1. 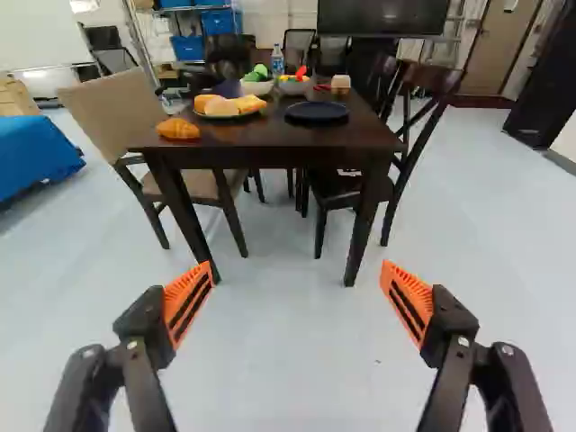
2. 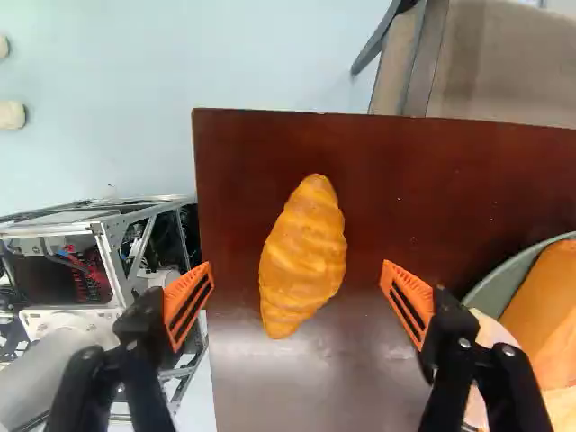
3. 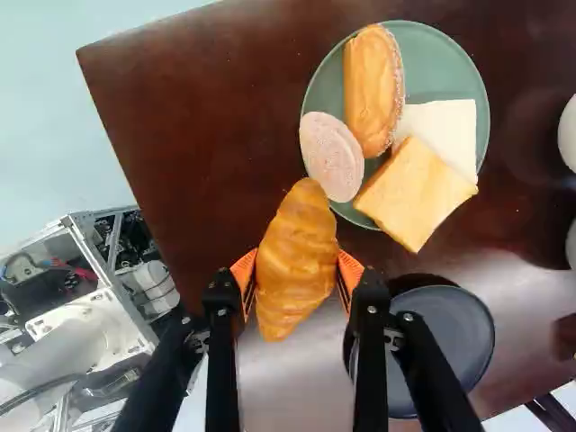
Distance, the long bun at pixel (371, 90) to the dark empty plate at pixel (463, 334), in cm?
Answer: Around 41.6 cm.
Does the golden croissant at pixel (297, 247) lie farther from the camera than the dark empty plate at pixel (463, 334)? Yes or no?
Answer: No.
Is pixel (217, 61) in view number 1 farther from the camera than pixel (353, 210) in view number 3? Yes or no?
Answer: Yes.
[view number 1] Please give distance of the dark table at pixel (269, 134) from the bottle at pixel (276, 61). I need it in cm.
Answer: Around 69.4 cm.
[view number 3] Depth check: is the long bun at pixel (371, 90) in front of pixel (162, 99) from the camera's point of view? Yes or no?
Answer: Yes.
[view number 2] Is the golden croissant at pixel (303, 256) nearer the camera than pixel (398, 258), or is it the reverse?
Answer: The golden croissant at pixel (303, 256).
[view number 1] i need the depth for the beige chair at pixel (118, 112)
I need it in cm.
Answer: Around 85.9 cm.
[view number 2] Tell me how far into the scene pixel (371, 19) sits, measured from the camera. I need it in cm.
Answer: Around 77.0 cm.
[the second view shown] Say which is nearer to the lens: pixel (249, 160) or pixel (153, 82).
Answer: Pixel (249, 160).
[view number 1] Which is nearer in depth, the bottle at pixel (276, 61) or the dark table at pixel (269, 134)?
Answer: The dark table.
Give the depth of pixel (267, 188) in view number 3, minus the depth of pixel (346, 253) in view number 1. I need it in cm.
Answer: -93.3 cm.
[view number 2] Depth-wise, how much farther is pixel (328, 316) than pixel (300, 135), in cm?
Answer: Around 4.3 cm.
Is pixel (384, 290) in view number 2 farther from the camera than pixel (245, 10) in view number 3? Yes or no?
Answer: No.
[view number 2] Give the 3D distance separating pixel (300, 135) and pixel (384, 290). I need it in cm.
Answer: Around 14.5 cm.
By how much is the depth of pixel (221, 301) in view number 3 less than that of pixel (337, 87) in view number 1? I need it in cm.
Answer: 94.4 cm.
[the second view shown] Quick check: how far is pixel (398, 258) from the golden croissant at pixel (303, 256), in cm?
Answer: Around 10.2 cm.
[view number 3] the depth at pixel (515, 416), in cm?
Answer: Around 131.7 cm.
